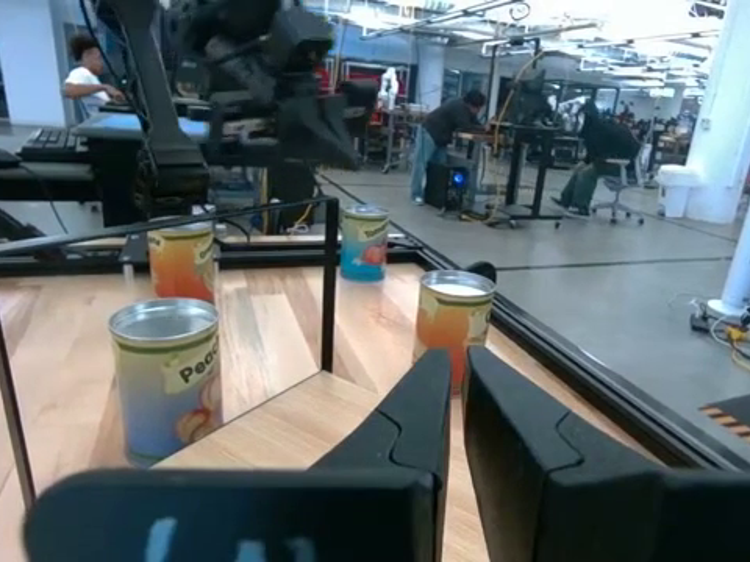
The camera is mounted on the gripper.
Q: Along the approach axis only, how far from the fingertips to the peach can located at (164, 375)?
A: 17.8 centimeters
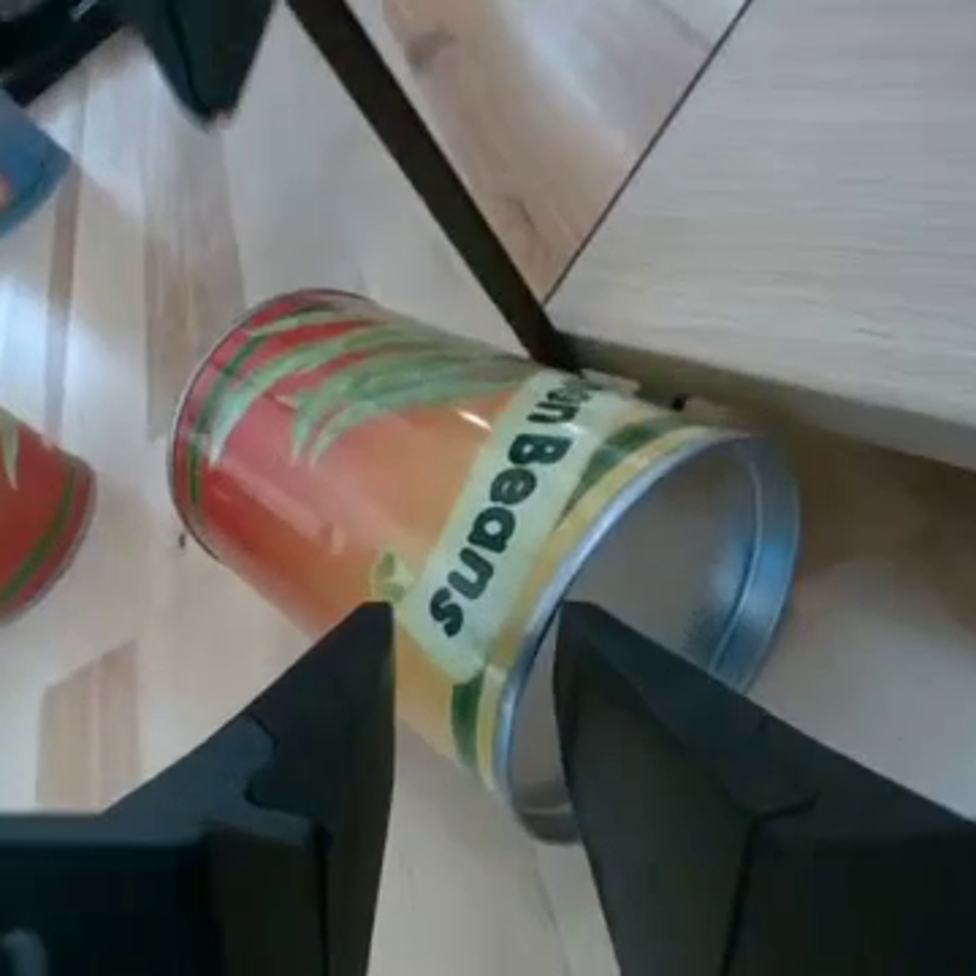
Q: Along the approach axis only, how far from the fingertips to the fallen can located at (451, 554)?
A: 1.4 centimeters
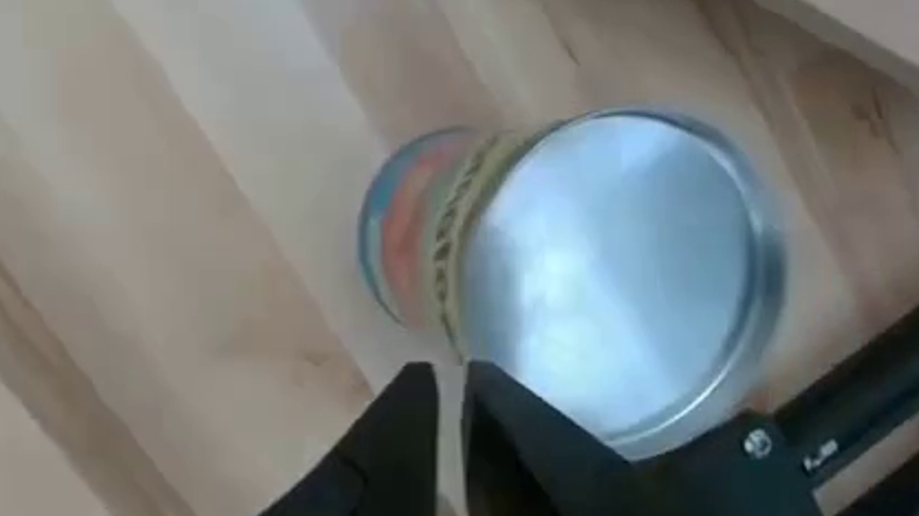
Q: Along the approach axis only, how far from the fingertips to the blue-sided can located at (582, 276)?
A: 1.2 centimeters
